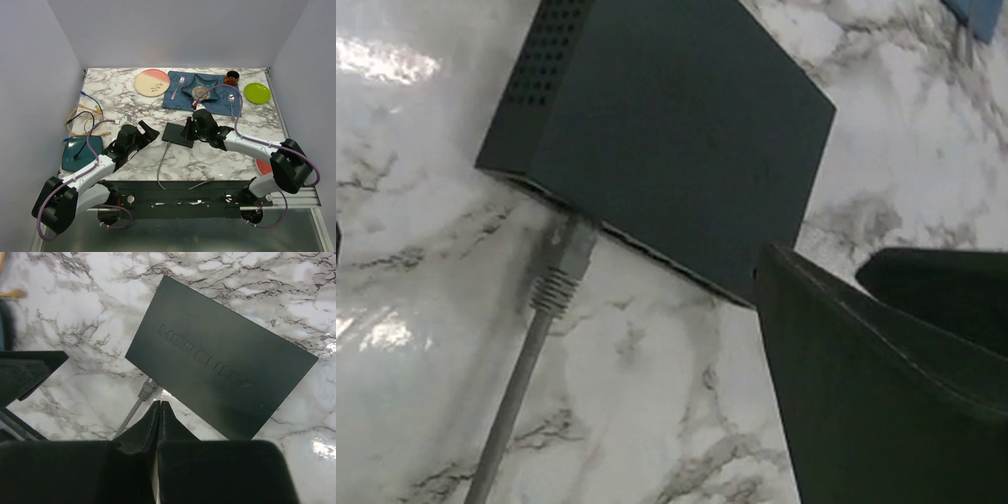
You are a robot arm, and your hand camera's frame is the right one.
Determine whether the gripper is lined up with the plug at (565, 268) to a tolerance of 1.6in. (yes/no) No
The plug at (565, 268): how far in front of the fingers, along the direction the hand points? 5.1cm
